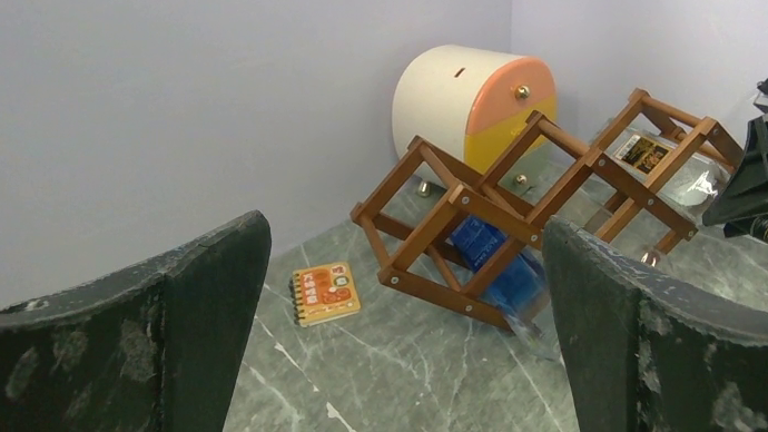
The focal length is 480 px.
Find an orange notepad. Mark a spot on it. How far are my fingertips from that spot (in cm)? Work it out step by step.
Where the fingertips would meet: at (404, 224), depth ≈ 14.9 cm
Orange notepad: at (322, 284), depth ≈ 67.1 cm
Ahead = object depth - fingertip depth = 67.1 - 14.9 = 52.2 cm
Right of the fingertips ≈ -13.6 cm
Down from the fingertips ≈ 14.5 cm
Straight-line distance = √(ahead² + right² + down²) = √(52.2² + (-13.6)² + 14.5²) = 55.9 cm
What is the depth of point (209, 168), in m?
0.64
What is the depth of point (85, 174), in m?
0.54
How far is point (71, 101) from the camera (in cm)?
51.4
